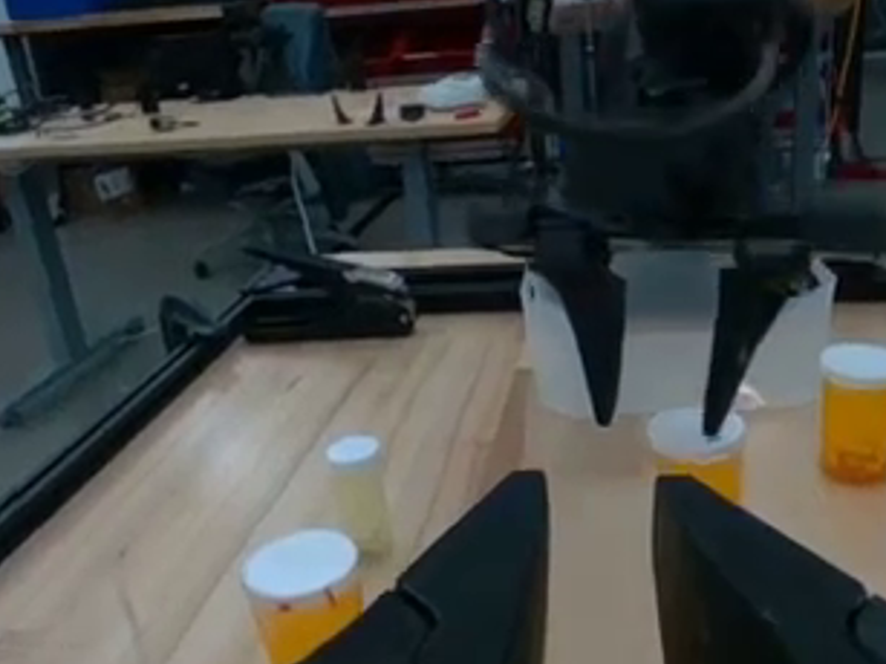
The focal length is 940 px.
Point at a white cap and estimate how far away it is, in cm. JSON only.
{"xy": [304, 567], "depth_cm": 35.9}
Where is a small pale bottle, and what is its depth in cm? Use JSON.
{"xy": [356, 454], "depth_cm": 45.5}
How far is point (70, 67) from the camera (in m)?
4.052
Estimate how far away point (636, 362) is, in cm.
58.3
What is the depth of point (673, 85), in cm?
35.2
